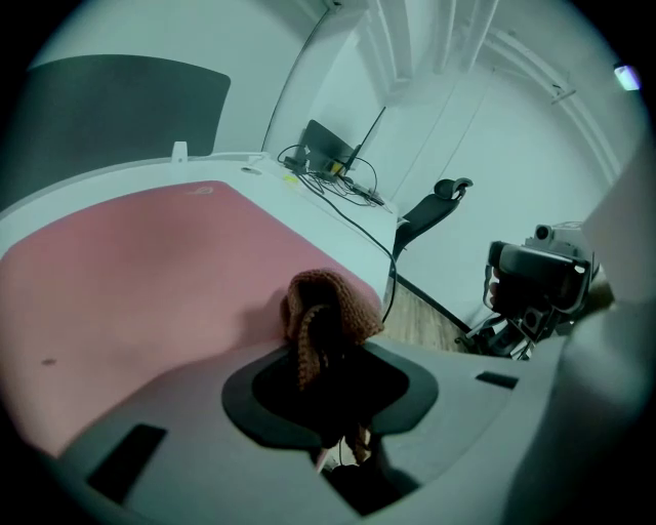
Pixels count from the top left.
> Based on this photo, what's the distance between pixel (439,243) and pixel (386,139) (millimeters)? No need to be exact.
Close to 1248 millimeters.
> Camera distance of pixel (263,142) (millimeters)? No need to be exact.
706 millimeters or so.
> how far away is pixel (288,244) from the camera in this shot
(Unit: millimeters) No need to be exact.
Roughly 218 millimeters.
> Assess if pixel (386,139) is at a larger distance from the camera than pixel (210,155).
Yes
> how far past pixel (278,224) is pixel (223,134), depth-wise
(Unit: millimeters) No need to be exact.
It's 257 millimeters deeper.
> Does the gap between the lens and pixel (439,243) exceed 900 millimeters?
Yes
> What's the 3D distance pixel (263,142) to pixel (210,155) (millimeters)? No need to be exact.
Close to 499 millimeters.
> How far off is pixel (223,134) from pixel (278,224) (millimeters)? No need to be exact.
That's roughly 691 millimeters.
